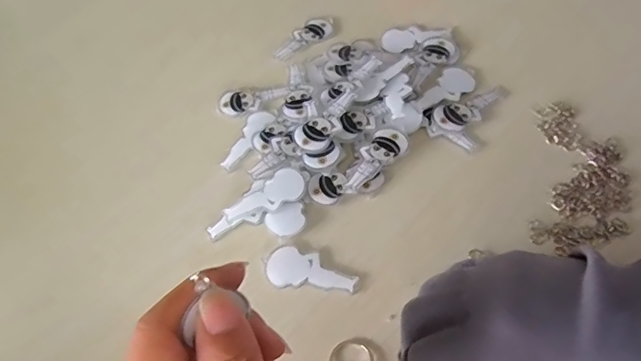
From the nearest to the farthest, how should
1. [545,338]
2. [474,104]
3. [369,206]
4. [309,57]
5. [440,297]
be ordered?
[545,338] < [440,297] < [369,206] < [474,104] < [309,57]

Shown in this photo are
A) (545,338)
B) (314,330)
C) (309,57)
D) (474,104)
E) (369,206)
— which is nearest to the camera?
(545,338)

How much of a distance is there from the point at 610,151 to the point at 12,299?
16.07 inches

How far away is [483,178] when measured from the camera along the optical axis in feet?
1.010

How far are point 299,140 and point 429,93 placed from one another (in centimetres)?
10.3

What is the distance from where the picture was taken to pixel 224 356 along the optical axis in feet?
0.496

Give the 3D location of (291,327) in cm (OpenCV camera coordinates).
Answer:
(-1.7, 8.6, 27.1)

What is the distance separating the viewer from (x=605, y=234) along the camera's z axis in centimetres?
27.7

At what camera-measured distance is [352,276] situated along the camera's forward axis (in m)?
0.283

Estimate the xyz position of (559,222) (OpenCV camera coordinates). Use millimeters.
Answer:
(147, 26, 284)

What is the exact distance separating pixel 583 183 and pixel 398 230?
12.2cm

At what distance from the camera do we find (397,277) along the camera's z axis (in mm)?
280

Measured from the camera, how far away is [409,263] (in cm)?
28.4

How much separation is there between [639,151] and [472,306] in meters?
0.439

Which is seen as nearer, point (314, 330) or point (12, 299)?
point (314, 330)

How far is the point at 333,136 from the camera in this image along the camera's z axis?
1.069ft

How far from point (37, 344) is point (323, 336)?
179 millimetres

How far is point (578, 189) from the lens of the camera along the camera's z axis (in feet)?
0.959

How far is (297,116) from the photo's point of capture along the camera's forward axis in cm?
34.4

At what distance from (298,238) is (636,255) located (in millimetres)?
201

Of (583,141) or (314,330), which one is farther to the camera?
(583,141)

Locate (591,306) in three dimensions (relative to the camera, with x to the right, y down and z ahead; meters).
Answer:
(0.106, 0.050, 0.181)
